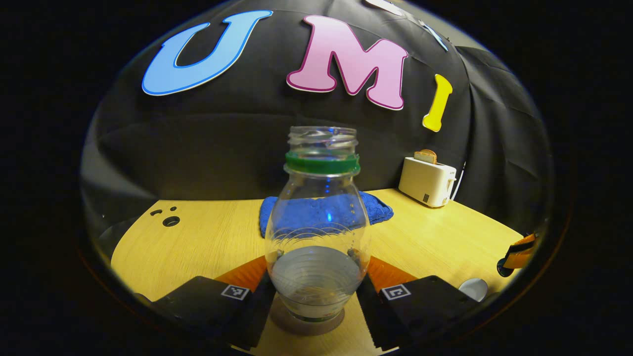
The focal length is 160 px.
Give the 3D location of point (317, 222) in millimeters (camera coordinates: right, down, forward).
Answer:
(-1, 23, 76)

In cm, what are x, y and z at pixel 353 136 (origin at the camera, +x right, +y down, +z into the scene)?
(1.7, -2.6, 7.8)

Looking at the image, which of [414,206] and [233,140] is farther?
[414,206]

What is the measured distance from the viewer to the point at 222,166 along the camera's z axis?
13.87 inches

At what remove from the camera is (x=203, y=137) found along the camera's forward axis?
0.293 m

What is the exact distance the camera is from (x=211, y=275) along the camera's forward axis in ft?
0.580

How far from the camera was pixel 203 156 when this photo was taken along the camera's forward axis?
0.318m

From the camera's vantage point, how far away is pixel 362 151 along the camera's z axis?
46.3 cm

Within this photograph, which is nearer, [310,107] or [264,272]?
[264,272]

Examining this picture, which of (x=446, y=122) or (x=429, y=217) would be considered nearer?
(x=429, y=217)

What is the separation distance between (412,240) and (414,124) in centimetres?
43.7

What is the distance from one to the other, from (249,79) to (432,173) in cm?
60.9

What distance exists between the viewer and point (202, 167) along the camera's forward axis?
33.1 cm

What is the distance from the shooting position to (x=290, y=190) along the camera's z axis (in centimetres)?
8.3

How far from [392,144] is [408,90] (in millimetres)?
229

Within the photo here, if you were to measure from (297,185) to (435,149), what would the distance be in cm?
75.4

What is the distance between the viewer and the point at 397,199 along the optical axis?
533mm

